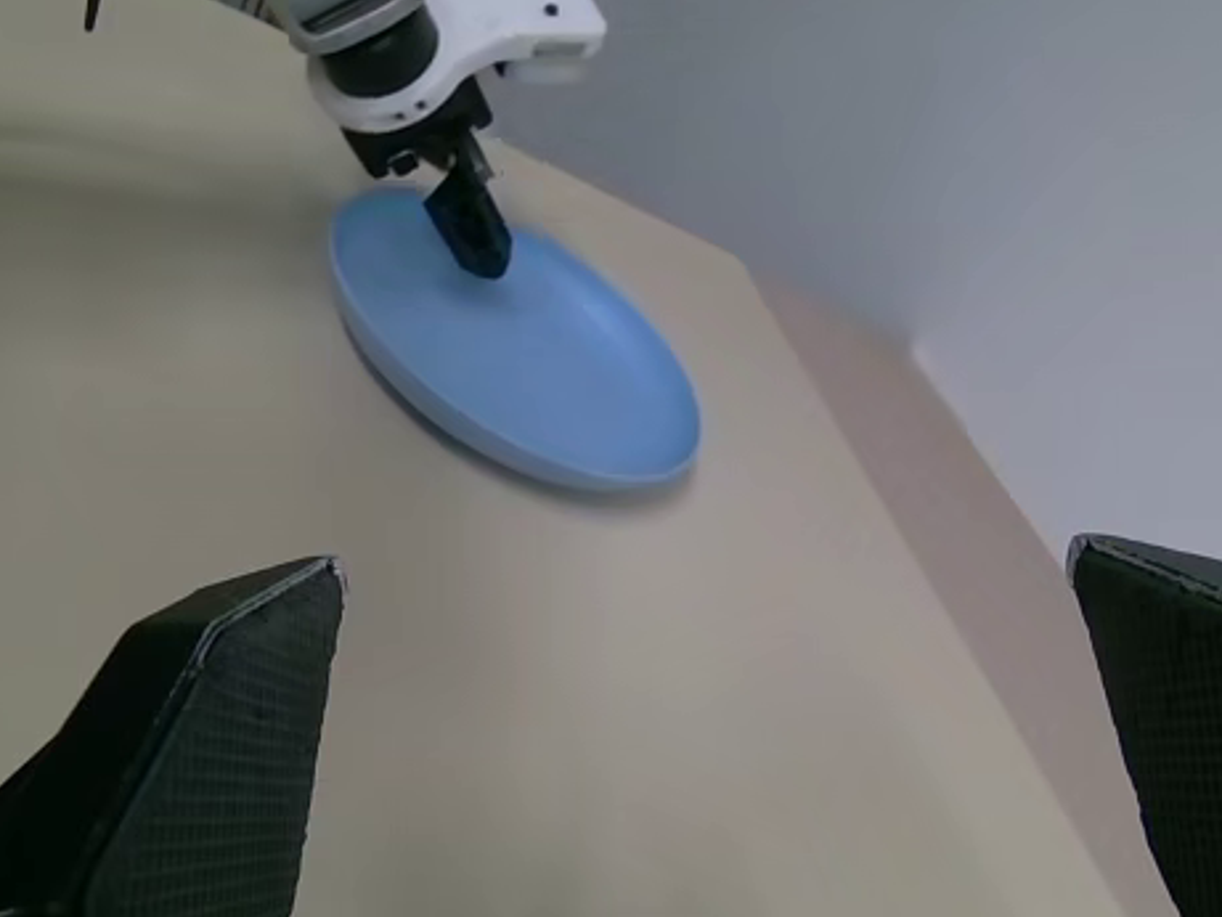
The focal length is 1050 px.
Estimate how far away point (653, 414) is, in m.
0.510
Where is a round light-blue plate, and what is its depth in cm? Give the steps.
Location: (536, 367)
Edges: (341, 209), (674, 476)
Size in pixels = √((674 - 341)² + (476 - 209)²) = 427 px
True size ≈ 18.8 cm
Depth = focal length · true size / size in pixels = 1050 · 18.8 / 427 = 46.2 cm
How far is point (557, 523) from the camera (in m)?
0.420
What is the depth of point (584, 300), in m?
0.551
